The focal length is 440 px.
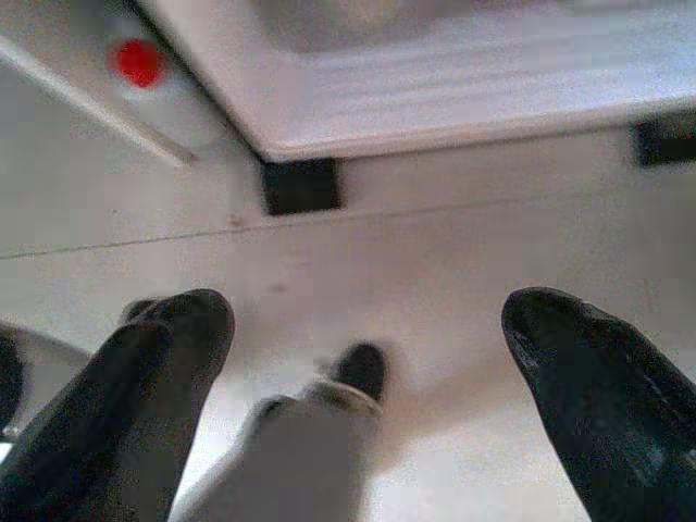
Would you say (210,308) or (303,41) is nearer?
(210,308)

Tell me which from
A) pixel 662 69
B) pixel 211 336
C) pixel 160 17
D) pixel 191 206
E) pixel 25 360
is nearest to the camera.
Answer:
pixel 211 336

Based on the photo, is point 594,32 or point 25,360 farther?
point 594,32

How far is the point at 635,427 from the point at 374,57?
542mm

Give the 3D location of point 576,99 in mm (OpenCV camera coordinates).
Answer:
(273, -188, 522)

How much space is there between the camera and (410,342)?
1.973 feet

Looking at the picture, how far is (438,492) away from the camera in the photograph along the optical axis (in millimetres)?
579

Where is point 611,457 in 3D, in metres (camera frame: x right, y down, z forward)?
(0.040, 0.031, 0.067)

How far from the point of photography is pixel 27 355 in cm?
36.0

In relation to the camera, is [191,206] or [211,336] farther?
[191,206]

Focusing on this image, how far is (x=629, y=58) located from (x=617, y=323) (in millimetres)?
569

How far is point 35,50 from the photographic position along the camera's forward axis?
1.236 feet

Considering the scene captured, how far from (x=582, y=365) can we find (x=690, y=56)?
606 millimetres

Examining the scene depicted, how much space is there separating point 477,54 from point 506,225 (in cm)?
22.2

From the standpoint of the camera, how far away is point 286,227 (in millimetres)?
625

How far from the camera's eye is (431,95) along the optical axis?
52.9 cm

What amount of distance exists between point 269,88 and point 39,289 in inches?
18.70

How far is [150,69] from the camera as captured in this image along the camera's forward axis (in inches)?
16.57

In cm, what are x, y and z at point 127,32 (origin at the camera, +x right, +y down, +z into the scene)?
(-20.9, -21.2, 41.2)

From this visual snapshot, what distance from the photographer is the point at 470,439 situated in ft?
1.904

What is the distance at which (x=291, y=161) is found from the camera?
0.590m

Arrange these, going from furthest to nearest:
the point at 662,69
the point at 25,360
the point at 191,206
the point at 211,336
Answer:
the point at 191,206
the point at 662,69
the point at 25,360
the point at 211,336

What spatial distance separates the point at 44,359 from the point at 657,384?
0.439m
